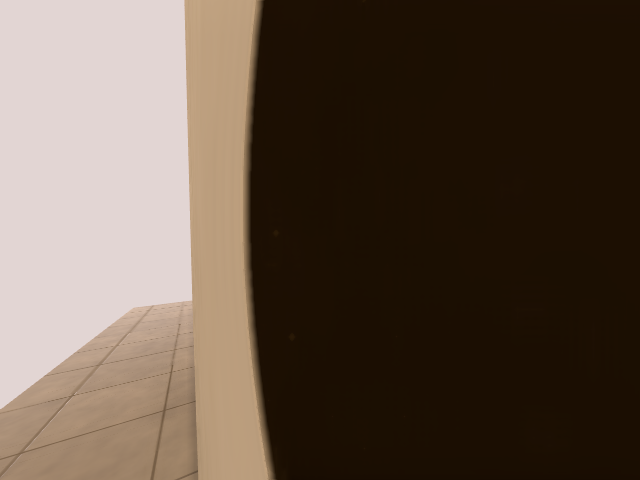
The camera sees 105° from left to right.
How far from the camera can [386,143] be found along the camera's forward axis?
0.14 m

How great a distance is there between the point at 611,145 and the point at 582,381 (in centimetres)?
6.9

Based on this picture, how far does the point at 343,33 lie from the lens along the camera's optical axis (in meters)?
0.18

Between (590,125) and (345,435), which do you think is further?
(345,435)

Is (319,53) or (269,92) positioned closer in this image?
(319,53)

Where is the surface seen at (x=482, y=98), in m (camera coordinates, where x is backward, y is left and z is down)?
(-0.097, -0.064, -0.056)

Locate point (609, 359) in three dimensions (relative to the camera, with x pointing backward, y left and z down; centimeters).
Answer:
(-6.9, -8.2, 3.4)

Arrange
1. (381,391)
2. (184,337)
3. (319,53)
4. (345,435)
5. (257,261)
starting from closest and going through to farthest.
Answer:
(381,391) → (345,435) → (319,53) → (257,261) → (184,337)

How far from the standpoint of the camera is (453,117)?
107 millimetres

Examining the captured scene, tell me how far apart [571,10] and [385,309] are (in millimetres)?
139

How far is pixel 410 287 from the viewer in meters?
0.13

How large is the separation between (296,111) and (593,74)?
23.5 cm

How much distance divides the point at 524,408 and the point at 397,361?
2.42 inches

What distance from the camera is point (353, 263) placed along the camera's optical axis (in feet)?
0.58

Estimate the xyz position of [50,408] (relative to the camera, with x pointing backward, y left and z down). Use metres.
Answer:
(-1.113, 1.231, 0.769)

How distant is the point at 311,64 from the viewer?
0.23 metres

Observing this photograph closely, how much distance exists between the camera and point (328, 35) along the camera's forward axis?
199 millimetres

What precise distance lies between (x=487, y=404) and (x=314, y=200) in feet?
0.60

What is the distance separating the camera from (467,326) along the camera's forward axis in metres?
0.10

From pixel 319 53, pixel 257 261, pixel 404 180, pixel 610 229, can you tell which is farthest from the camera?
pixel 257 261

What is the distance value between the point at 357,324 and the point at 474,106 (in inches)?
5.57

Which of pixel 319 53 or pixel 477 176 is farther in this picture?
pixel 319 53

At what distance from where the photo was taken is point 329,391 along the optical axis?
212 mm
